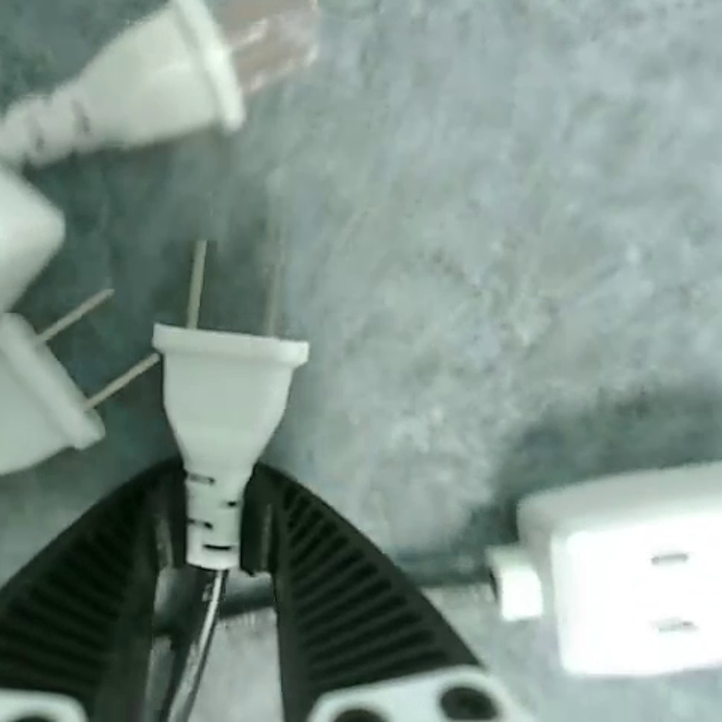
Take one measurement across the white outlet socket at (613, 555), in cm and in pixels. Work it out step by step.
Real size ~ 3.4 cm
Edge pixels: (604, 477), (628, 677)
Apparent size = sqrt((628 - 604)**2 + (677 - 477)**2) = 201 px
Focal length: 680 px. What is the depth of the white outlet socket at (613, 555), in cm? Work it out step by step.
Depth = focal length * real size / apparent size = 680 * 3.4 / 201 = 11.5 cm
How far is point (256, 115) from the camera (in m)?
0.110
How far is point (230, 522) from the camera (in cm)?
11.1
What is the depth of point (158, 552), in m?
0.109
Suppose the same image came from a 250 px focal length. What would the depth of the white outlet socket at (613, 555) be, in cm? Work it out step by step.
Depth = focal length * real size / apparent size = 250 * 3.4 / 201 = 4.2 cm
